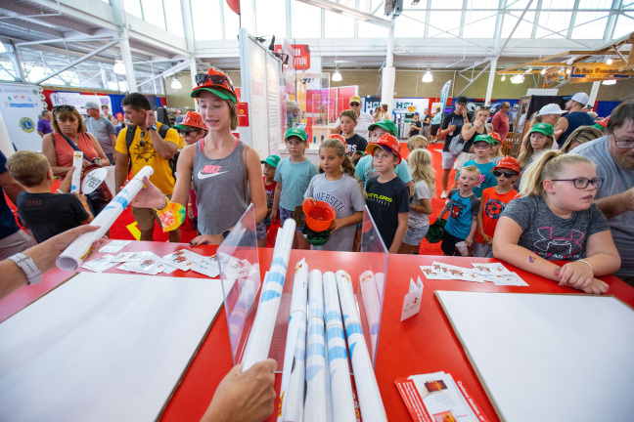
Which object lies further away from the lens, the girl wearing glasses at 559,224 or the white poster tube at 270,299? Probably the girl wearing glasses.
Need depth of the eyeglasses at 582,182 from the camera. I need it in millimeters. Maybe 1231 mm.
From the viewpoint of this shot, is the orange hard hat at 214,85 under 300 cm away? Yes
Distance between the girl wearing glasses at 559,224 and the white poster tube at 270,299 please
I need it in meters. About 1.211 m.
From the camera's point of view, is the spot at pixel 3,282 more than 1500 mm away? No
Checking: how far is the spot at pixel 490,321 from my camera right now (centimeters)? I'd say 99.3 cm.
